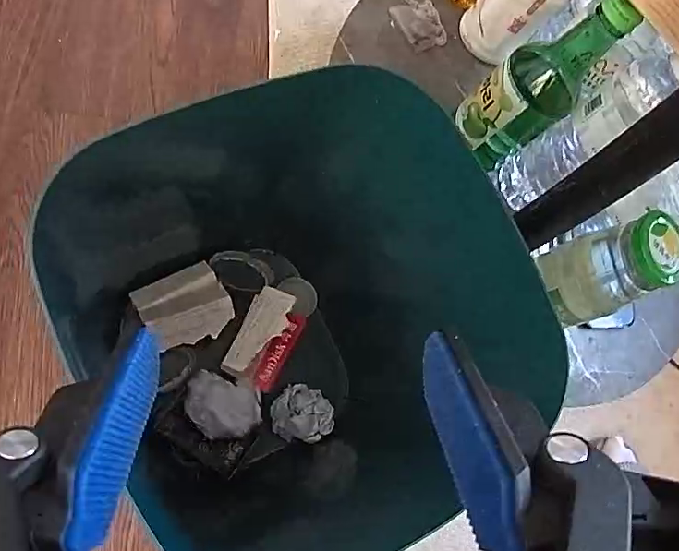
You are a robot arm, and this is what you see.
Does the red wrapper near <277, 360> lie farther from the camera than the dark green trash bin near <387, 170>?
yes
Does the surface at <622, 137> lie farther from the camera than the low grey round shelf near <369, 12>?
no
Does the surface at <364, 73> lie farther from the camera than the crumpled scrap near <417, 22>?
no
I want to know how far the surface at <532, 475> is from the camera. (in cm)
That's 7.9 cm.
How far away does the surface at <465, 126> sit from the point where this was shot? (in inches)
About 17.2 in.
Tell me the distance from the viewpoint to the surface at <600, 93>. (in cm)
Depth: 36.0 cm.
